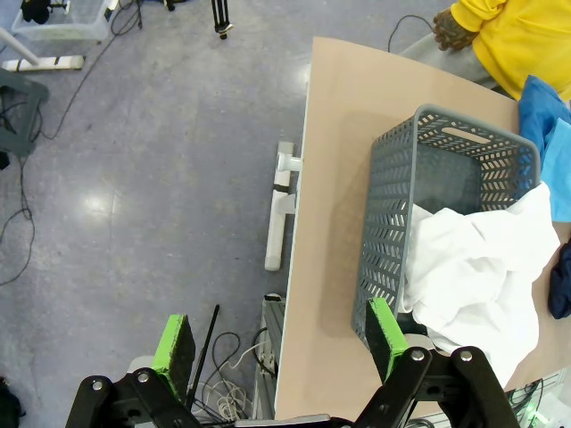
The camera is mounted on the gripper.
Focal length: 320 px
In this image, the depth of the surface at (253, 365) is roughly 130.5 cm.
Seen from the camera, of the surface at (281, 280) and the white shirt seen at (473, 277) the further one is the surface at (281, 280).
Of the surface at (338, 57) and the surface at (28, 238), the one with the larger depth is the surface at (28, 238).
